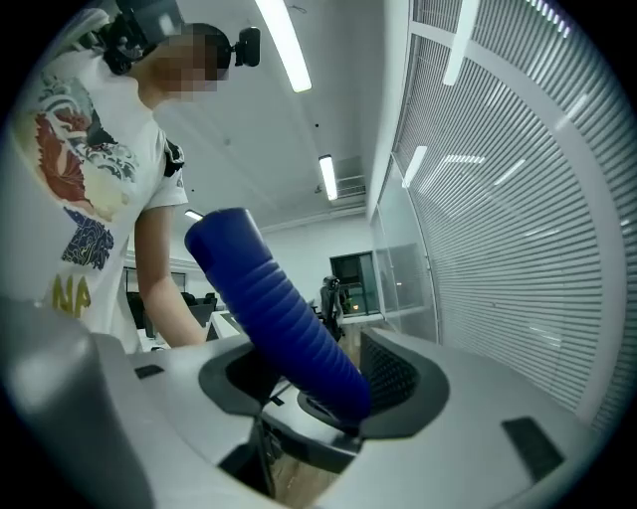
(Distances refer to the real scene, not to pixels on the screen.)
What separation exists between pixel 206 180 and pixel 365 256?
14.897 feet

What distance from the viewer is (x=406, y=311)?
1989 mm

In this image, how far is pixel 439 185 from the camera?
0.858 metres

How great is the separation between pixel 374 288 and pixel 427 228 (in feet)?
10.736

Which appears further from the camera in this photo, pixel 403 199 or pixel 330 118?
pixel 330 118

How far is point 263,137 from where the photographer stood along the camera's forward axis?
7.278 feet

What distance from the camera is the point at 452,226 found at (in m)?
0.823

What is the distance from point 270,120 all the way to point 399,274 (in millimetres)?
3285

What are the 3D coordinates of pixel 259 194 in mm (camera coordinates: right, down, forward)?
(-1646, -1590, 3621)

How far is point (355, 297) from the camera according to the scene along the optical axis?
421.4 cm

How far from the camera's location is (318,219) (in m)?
4.208

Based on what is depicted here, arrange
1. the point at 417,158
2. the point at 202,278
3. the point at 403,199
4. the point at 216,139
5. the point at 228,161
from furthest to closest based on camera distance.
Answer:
the point at 202,278, the point at 228,161, the point at 216,139, the point at 403,199, the point at 417,158

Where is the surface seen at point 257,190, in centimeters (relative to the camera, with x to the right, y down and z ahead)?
(-164.5, -164.2, 347.7)

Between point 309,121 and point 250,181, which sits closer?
point 309,121

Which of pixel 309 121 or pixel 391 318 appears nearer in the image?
pixel 309 121

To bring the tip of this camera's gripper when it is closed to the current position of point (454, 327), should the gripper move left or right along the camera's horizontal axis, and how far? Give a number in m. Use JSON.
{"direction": "right", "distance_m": 1.028}

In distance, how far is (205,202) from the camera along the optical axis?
10.936 feet

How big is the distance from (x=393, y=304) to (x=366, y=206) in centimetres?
245.6

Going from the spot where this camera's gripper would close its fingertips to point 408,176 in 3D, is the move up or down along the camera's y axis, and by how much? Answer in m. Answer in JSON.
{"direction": "up", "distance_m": 0.840}

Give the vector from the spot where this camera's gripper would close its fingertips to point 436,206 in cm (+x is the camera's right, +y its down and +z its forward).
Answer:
(89.1, -42.7, 85.6)

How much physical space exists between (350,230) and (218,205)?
3831mm

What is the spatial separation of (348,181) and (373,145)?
5.469 feet

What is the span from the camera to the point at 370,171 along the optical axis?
254.1 centimetres

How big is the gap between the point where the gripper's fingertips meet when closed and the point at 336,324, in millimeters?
2041

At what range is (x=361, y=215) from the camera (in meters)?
4.179

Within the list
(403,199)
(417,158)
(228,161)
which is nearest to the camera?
(417,158)

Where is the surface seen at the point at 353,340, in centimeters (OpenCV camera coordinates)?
(61.0, 164.2, 259.7)
